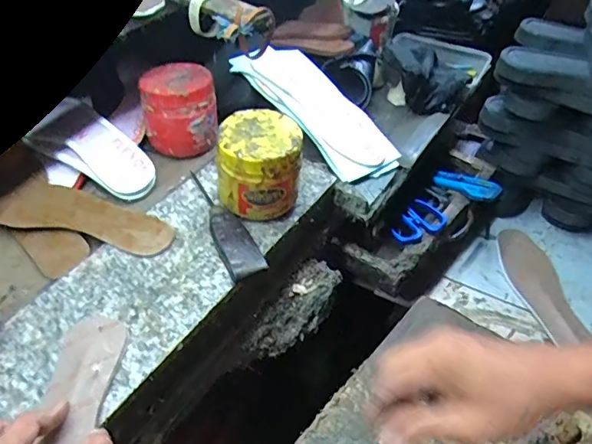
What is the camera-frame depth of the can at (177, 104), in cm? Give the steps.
Opposite edges: (177, 62), (177, 158)
Actual size across the view ≈ 13.2 cm
Apparent size = 158 - 62 = 96 px
Focal length ≈ 510 px
Depth = focal length × actual size / apparent size = 510 × 13.2 / 96 = 70.1 cm
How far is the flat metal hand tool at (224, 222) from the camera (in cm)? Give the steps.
Opposite edges: (190, 171), (247, 277)
Actual size across the view ≈ 13.8 cm
Apparent size = √((247 - 190)² + (277 - 171)²) = 120 px
Depth = focal length × actual size / apparent size = 510 × 13.8 / 120 = 58.6 cm
